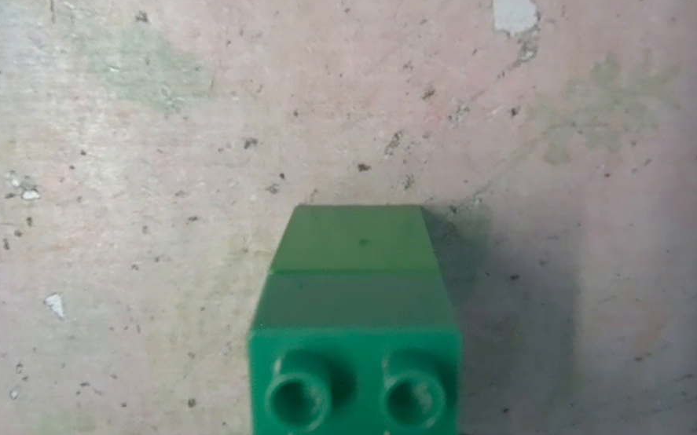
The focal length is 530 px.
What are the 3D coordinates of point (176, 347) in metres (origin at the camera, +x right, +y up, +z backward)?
(-0.047, -0.032, -0.149)

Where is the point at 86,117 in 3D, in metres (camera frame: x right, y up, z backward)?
(-0.065, 0.023, -0.128)

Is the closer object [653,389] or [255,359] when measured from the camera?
[255,359]

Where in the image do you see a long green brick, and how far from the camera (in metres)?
[356,404], 0.082 metres

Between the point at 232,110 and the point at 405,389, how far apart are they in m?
0.07

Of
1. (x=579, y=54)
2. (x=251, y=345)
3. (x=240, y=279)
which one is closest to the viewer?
(x=251, y=345)

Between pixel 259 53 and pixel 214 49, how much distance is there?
0.035ft

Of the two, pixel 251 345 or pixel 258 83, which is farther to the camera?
pixel 258 83

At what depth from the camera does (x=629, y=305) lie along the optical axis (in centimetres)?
14.1

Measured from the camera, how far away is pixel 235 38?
121mm

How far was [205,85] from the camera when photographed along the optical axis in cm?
12.5

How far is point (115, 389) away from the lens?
15.4 cm

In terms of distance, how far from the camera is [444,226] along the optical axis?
0.14 m

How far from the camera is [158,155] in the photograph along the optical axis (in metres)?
0.13

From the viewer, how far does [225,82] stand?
12.5cm

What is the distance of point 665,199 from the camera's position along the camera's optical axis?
0.431 feet

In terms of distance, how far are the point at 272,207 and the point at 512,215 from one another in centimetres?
6.0

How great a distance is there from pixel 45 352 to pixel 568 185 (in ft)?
0.48
